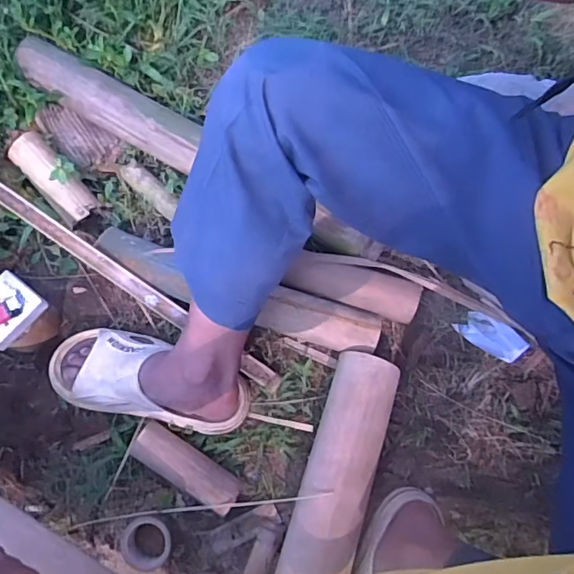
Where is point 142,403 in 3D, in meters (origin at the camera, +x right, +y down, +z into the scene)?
(-0.187, 0.152, 0.677)

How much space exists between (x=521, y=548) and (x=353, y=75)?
0.645m

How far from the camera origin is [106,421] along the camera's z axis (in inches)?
28.83

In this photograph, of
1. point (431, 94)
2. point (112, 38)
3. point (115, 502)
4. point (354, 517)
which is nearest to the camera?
point (431, 94)

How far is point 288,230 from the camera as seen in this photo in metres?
0.548

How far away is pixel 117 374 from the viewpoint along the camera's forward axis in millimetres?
664

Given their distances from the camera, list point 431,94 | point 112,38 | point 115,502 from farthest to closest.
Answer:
1. point 112,38
2. point 115,502
3. point 431,94

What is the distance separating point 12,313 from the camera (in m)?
0.635

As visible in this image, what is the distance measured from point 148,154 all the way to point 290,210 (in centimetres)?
36.7

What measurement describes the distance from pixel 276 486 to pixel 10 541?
336 mm

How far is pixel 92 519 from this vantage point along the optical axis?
0.701m

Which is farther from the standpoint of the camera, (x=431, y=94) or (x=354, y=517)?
(x=354, y=517)

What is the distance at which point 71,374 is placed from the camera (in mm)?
691

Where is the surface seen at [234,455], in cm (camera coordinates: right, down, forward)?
(-7.3, 23.4, 72.3)

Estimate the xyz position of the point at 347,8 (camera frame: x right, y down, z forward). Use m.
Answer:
(0.100, -0.460, 0.861)

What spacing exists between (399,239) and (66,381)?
1.542 feet

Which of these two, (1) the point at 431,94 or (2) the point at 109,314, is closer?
(1) the point at 431,94

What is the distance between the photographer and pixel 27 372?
749mm

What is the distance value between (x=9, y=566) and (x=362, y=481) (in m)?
0.388

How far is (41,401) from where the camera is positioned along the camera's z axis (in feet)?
2.426

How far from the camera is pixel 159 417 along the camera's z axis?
710 millimetres

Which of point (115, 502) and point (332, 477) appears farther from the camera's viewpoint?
point (115, 502)

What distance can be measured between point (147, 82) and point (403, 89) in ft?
1.625
